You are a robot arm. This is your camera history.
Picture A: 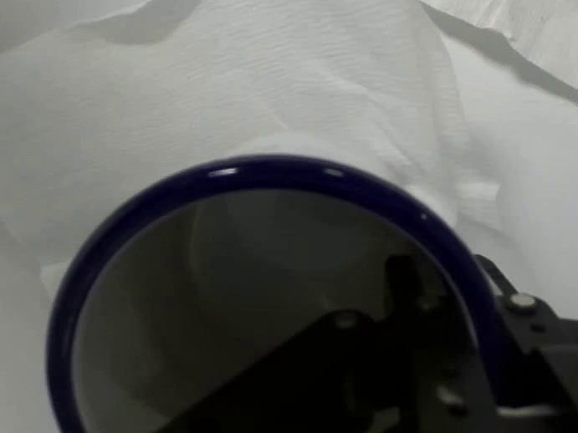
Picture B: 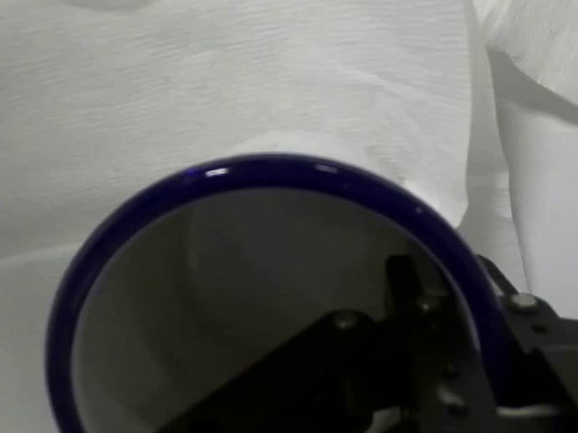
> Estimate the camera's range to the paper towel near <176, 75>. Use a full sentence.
The paper towel near <176, 75> lies at roughly 0.18 metres from the camera.
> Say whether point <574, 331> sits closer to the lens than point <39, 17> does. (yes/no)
Yes
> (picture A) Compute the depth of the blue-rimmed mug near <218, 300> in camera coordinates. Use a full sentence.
The camera's distance to the blue-rimmed mug near <218, 300> comes out to 0.20 metres.
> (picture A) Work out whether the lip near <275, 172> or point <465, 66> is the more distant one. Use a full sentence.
From the camera's viewpoint, the farther of the lip near <275, 172> and point <465, 66> is point <465, 66>.
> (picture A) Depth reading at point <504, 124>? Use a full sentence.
The camera sees point <504, 124> at a depth of 0.22 metres.
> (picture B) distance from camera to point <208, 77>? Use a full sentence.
Along the camera's viewing axis, point <208, 77> is 0.18 metres out.
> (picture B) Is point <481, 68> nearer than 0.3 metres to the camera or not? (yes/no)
Yes
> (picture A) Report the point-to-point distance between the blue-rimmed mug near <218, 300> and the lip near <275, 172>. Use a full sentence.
The 3D distance between the blue-rimmed mug near <218, 300> and the lip near <275, 172> comes to 0.09 metres.
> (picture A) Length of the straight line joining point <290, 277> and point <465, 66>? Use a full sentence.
The distance from point <290, 277> to point <465, 66> is 0.10 metres.
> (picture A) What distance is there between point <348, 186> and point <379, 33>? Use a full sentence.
The vector from point <348, 186> to point <379, 33> has a length of 0.11 metres.
